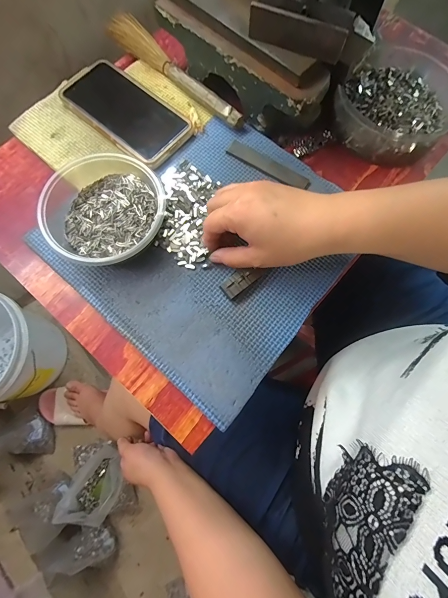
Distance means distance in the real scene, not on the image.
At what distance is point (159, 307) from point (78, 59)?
0.471 m

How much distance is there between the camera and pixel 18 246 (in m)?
0.337

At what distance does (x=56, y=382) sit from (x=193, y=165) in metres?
0.819

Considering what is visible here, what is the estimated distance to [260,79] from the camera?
31.4 centimetres

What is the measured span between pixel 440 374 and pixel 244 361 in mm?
152

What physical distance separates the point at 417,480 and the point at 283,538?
0.265 m

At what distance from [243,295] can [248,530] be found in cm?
26.8

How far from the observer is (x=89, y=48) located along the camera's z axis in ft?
1.644

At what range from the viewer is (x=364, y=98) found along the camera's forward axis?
36.2cm

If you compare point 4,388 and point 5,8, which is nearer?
point 5,8

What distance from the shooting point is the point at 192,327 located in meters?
0.304

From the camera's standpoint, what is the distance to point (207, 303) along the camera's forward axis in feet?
1.016

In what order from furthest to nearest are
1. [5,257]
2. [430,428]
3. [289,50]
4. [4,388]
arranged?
[4,388] > [5,257] > [289,50] > [430,428]

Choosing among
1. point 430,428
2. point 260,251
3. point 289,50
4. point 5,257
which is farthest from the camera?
point 5,257

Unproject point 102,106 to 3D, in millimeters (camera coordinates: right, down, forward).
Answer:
(-142, -224, 363)

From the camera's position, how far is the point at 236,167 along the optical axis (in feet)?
1.169

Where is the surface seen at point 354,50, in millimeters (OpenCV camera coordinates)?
(131, -250, 314)

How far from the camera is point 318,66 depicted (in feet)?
0.992

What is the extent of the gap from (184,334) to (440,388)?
0.675ft

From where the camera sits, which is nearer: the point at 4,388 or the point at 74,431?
the point at 4,388

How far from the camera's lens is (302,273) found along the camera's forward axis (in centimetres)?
32.3

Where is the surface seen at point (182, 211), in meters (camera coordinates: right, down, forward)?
(-0.044, -0.092, 0.329)

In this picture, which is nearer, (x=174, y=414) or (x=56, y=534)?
(x=174, y=414)
